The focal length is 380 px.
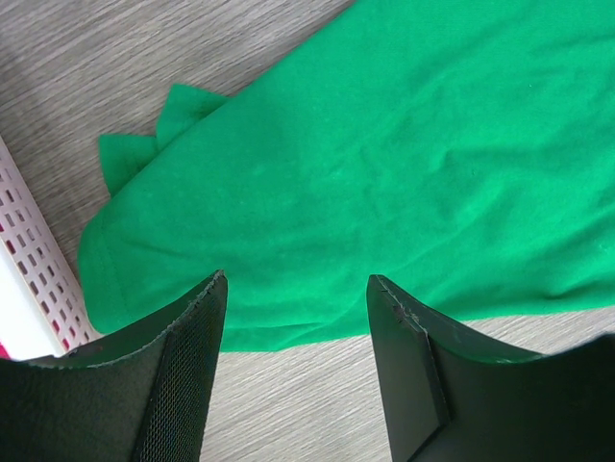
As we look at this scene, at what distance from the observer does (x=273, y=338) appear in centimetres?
25.3

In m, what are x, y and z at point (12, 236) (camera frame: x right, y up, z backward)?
(-0.131, -0.001, -0.165)

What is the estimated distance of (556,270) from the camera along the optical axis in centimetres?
24.6

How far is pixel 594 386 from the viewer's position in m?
0.040

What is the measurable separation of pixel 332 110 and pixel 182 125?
0.261 feet

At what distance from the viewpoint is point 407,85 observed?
0.203m

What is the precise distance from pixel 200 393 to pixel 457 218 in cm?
18.1

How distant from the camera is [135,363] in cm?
6.6

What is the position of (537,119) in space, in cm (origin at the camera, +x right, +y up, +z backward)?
(13.5, 6.7, -22.0)

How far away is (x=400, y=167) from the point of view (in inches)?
8.72

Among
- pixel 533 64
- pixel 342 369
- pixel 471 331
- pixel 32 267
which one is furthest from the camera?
pixel 342 369

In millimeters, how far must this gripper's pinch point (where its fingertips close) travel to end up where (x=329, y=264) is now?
80

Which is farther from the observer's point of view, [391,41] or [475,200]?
[475,200]

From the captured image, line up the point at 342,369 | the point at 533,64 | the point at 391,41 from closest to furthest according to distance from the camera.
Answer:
the point at 391,41
the point at 533,64
the point at 342,369

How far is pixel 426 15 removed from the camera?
0.650ft

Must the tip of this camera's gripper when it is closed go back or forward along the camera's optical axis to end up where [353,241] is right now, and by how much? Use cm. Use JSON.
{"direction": "forward", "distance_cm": 7.9}

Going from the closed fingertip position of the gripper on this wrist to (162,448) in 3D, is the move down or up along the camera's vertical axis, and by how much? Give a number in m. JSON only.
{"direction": "down", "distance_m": 0.028}

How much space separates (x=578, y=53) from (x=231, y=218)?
0.759 feet

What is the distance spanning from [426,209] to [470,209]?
2.7cm

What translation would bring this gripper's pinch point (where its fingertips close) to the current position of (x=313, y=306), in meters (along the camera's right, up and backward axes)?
(0.007, -0.027, -0.083)

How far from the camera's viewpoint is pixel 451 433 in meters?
0.070

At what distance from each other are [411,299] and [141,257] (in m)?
0.153

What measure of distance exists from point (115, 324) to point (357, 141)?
0.539 ft

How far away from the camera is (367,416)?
0.950 ft

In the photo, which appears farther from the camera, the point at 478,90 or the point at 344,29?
the point at 478,90

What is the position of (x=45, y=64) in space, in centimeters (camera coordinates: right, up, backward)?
(-14.1, 9.1, -20.0)
